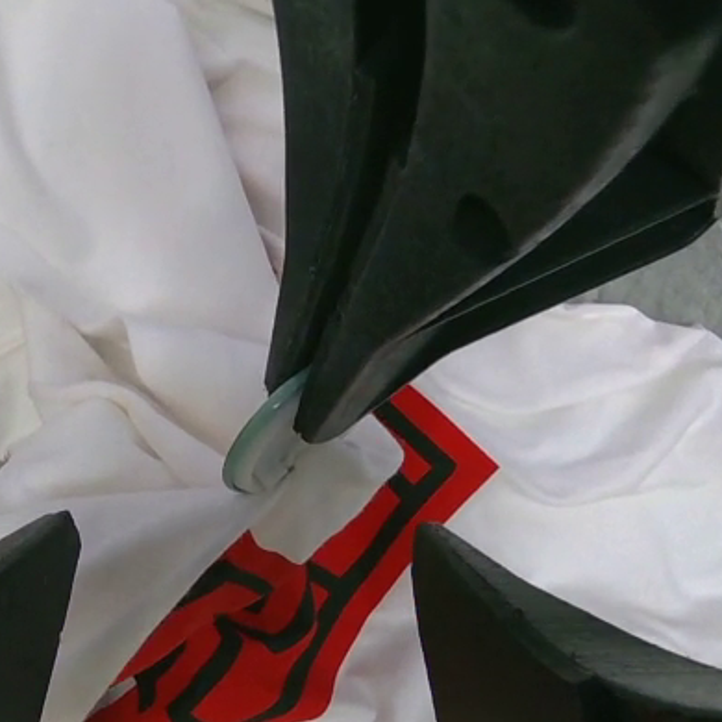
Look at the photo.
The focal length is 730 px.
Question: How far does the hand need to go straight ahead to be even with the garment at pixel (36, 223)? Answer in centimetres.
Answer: 14.7

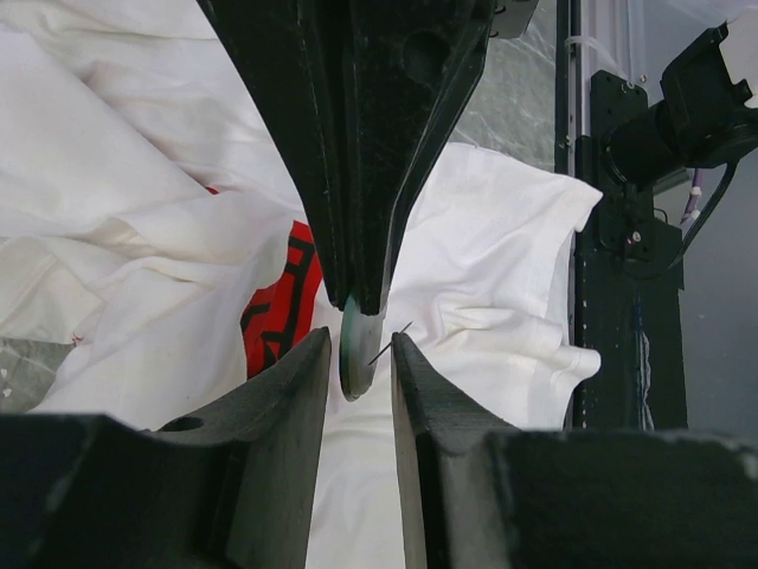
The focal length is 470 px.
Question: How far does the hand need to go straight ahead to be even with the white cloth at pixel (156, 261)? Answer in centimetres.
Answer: 7.7

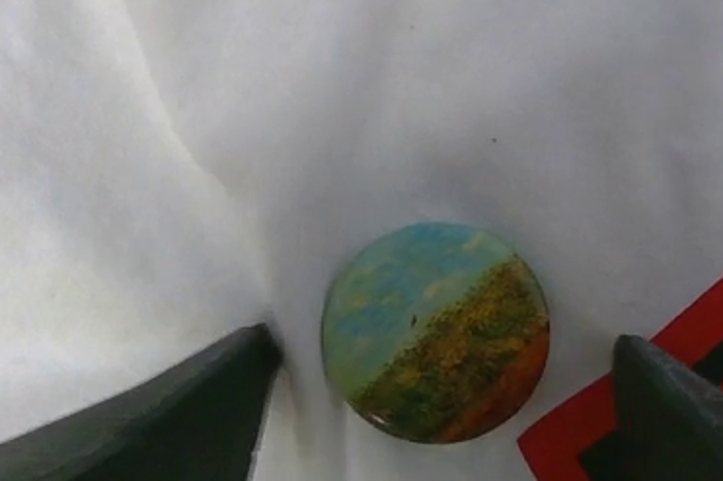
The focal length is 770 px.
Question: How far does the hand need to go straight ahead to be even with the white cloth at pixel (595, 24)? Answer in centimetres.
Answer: 4.2

